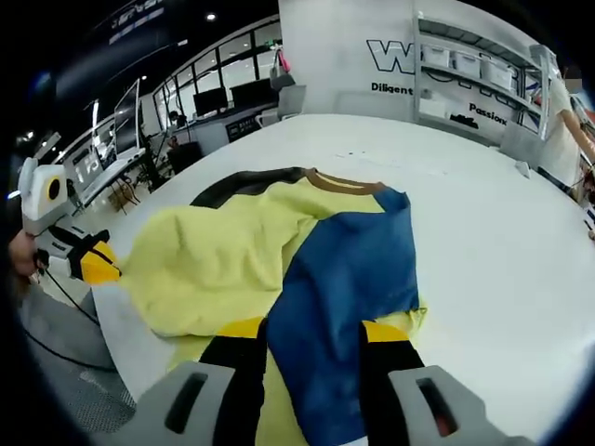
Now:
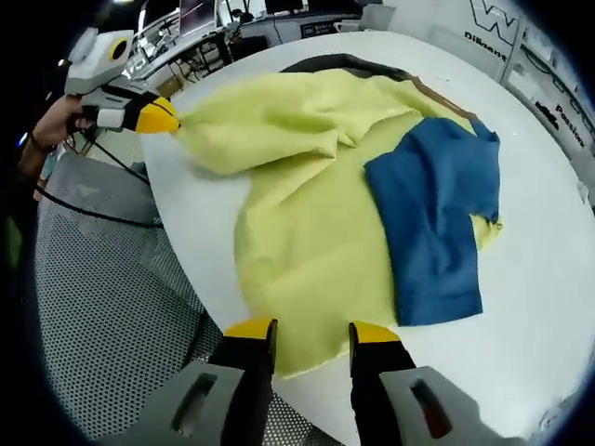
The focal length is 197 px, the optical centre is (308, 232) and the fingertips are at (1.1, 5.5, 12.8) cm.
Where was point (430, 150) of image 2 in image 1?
[316, 268]
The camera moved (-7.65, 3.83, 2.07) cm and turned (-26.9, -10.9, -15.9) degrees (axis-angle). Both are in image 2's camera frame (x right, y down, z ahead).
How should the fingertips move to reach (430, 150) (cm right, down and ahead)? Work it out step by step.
In image 1: (316, 268)
Lens distortion: too large to triangulate
Estimated depth ~ 15.6 cm
Right of the camera ~ 12.2 cm
Down from the camera ~ -8.2 cm
Offset = (right, down, depth) - fingertips = (12.2, -8.2, 15.6) - (1.1, 5.5, 12.8) = (11.1, -13.7, 2.8) cm
Would the fingertips close on that exact spot? no
